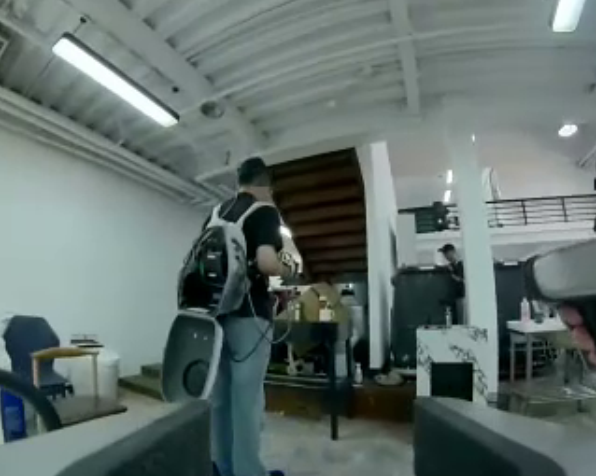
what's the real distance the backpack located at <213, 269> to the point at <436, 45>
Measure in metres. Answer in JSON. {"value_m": 2.27}
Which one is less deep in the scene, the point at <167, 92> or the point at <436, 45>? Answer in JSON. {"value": "point at <436, 45>"}
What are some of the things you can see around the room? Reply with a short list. People, a backpack, chairs, tables, bottles, ceiling lights, a railing
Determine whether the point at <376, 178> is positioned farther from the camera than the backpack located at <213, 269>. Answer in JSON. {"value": true}
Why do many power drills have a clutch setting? It limits the turning force so that screws aren't driven too deep or stripped.
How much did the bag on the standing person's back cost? Can't tell from the photo.
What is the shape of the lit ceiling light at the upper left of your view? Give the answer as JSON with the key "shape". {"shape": "long rectangle"}
